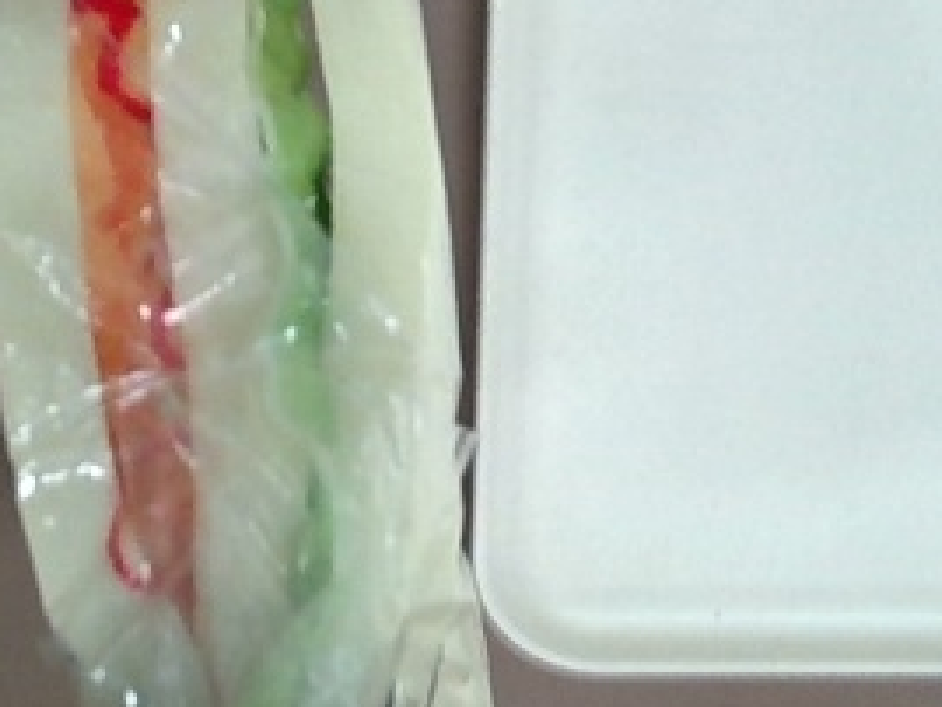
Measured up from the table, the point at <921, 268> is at 0.0 cm.
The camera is 29.7 cm above the table.
